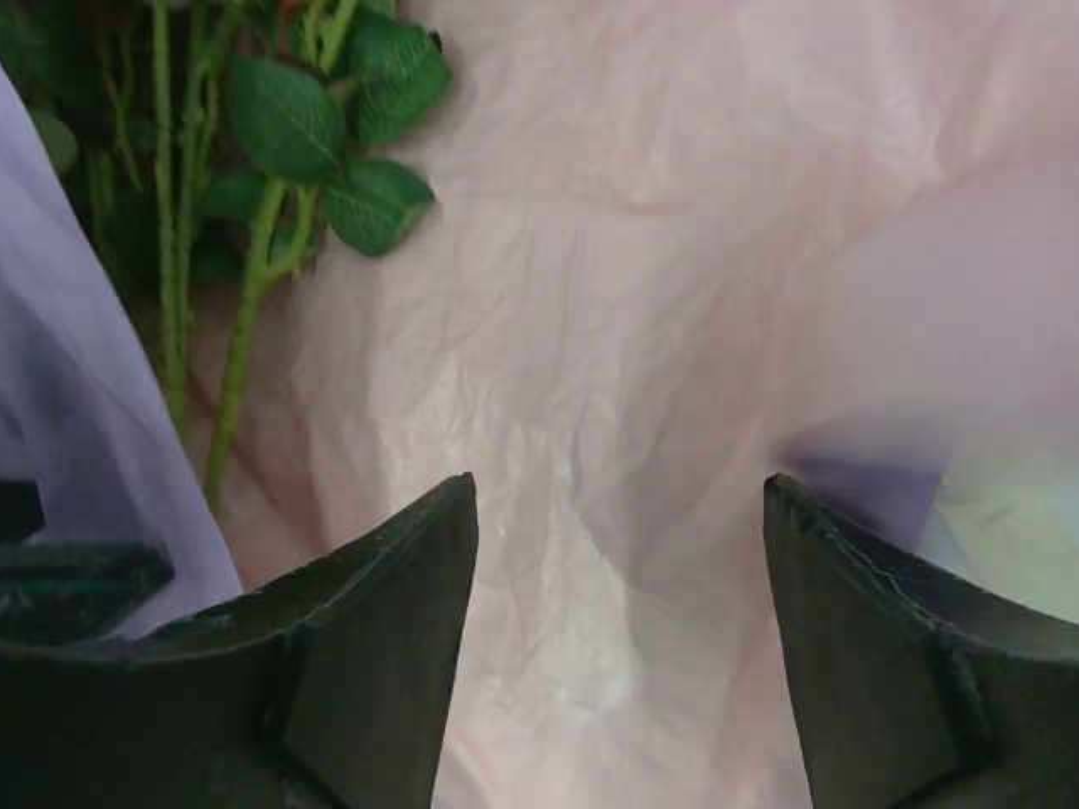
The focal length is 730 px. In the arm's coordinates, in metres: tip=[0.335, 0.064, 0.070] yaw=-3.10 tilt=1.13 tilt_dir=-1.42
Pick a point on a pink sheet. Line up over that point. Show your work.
Pink sheet: pixel (810, 211)
Where the gripper would land: (665, 511)
Offset right in the picture ~ 0.043 m
Offset up in the picture ~ 0.079 m
Picture right, in the arm's axes = (cos(yaw), sin(yaw)) = (cos(-3.10), sin(-3.10)) = (-0.999, -0.042)
Picture up, in the arm's axes = (-sin(yaw), cos(yaw)) = (0.042, -0.999)
Move = offset right * picture right + offset up * picture up = 0.043 * (-0.999, -0.042) + 0.079 * (0.042, -0.999) = (-0.040, -0.081) m
Goal = tip + move = (0.335, 0.064) + (-0.040, -0.081) = (0.295, -0.017) m
Distance to move = sqrt((-0.040)**2 + (-0.081)**2) = 0.090 m
Lined up before moving (within 0.02 m)? 0.090 >= 0.02, so no
